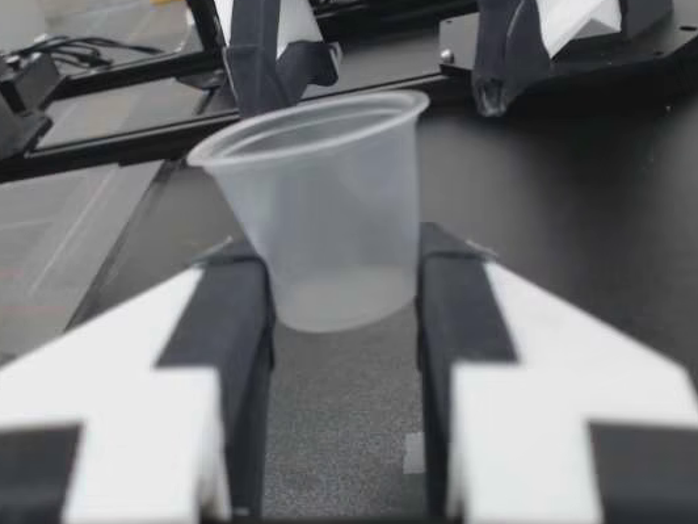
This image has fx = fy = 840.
Input: Tell me the distance from the viewpoint to the surface at x=354, y=473.
Output: The depth is 337mm.
Input: In this image, which is closer: the surface at x=225, y=122 or the surface at x=525, y=164?
Output: The surface at x=525, y=164 sits closer.
Input: At what distance from the camera does the surface at x=113, y=259 appear?
Output: 547mm or so.
Input: What's the distance to the surface at x=627, y=89 from the camera position?
Output: I'd estimate 570mm.
Input: what depth is the surface at x=648, y=21 at
Output: Looks like 569mm.
Input: Looking at this photo, what's the depth of the surface at x=391, y=351?
Output: About 397mm.
